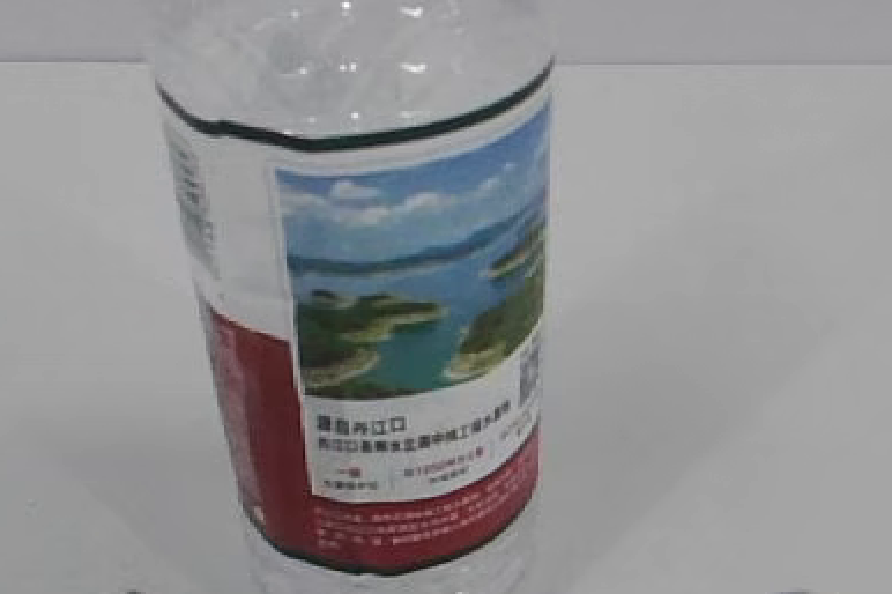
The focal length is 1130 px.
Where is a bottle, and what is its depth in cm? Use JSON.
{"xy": [354, 38], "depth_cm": 15.2}
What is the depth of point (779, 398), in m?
0.30
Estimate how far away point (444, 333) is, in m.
0.18
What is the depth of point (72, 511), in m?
0.28
